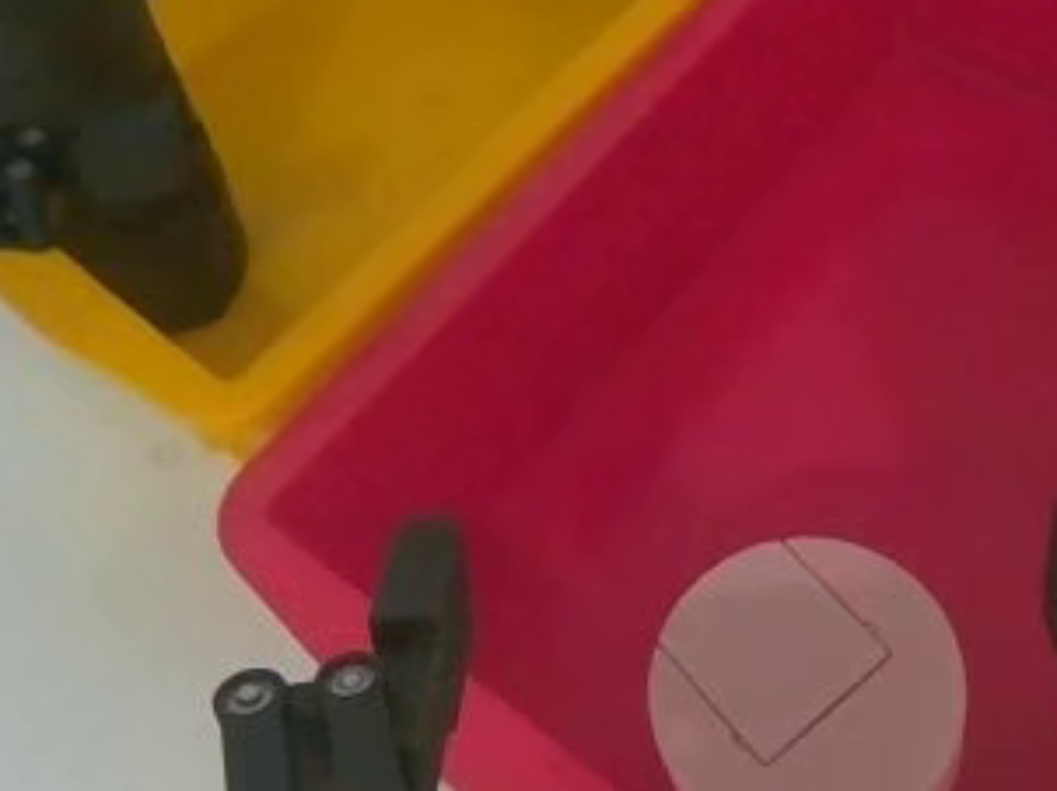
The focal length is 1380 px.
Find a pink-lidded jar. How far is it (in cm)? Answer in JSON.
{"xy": [796, 677], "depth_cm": 21.2}
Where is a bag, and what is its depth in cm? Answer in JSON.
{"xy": [15, 8], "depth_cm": 25.8}
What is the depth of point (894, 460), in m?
0.321
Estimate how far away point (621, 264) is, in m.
0.319
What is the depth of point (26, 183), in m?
0.251
